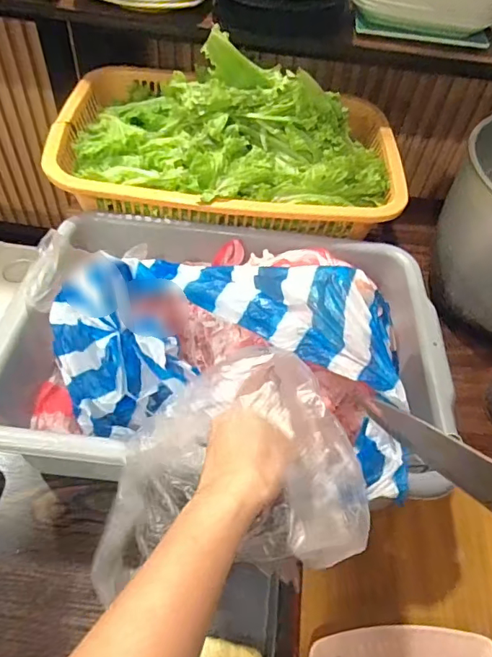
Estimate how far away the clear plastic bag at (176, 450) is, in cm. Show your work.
Edge pixels: (104, 527), (370, 527)
Real size ≈ 21.7 cm
Apparent size = 370 − 104 = 266 px
Focal length ≈ 490 px
Depth = focal length × real size ÷ apparent size = 490 × 21.7 ÷ 266 = 40.0 cm
